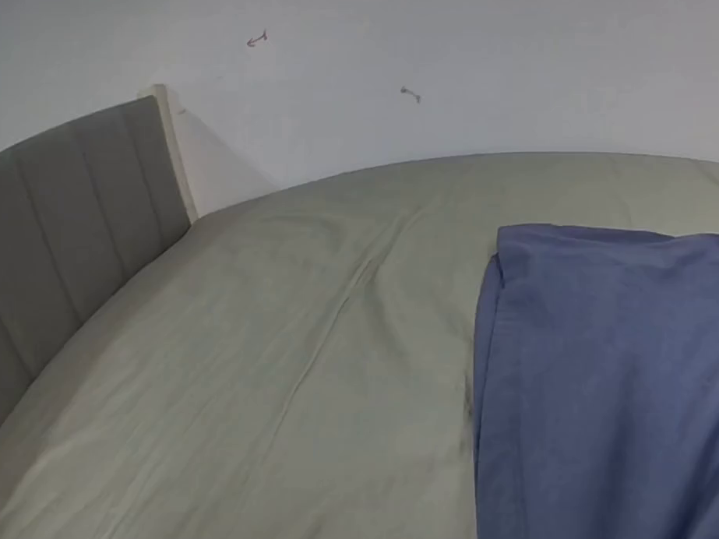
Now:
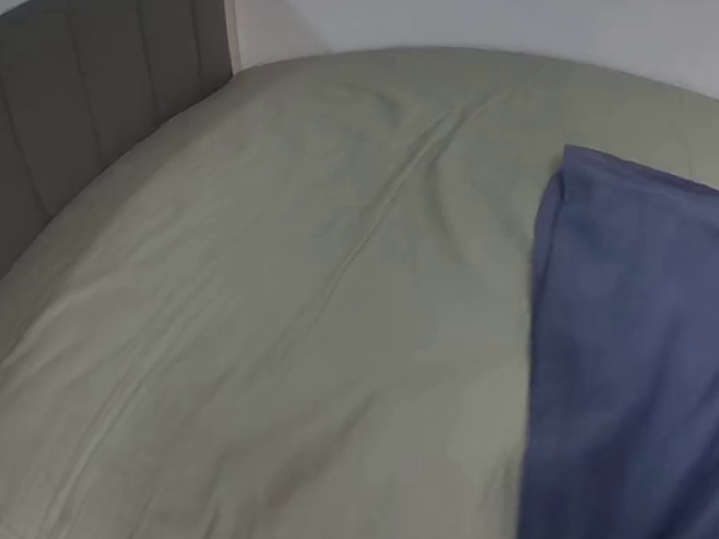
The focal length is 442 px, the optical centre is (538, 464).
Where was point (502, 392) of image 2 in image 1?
[456, 482]
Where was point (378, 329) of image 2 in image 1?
[328, 442]
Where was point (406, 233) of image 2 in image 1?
[351, 345]
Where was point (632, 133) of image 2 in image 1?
[565, 204]
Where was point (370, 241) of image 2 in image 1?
[318, 360]
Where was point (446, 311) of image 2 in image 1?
[394, 412]
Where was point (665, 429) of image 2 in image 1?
[639, 482]
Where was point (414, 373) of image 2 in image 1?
[366, 480]
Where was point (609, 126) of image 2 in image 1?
[541, 203]
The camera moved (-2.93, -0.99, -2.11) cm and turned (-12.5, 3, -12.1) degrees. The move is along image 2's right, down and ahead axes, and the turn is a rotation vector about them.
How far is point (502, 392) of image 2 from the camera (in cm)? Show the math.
Match in image 1: (456, 482)
Lens distortion: small
With the camera's turn undone = (456, 482) rotated by (12.5, -3, 12.1) degrees = (438, 364)
Disparity in x = 438 - 502 = -64 px
Pixels from centre = 438 - 538 = -100 px
Depth = (focal length × move right - pixels from centre × move ahead) / disparity = (442 × (-2.93) - (-100) × (-2.11)) / (-64) = (-1295.06 - 211) / (-64) = -1506.06 / (-64) = 23.5 cm
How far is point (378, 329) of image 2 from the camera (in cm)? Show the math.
Match in image 1: (328, 442)
Lens distortion: too large to triangulate
Estimated depth ≈ 24.7 cm
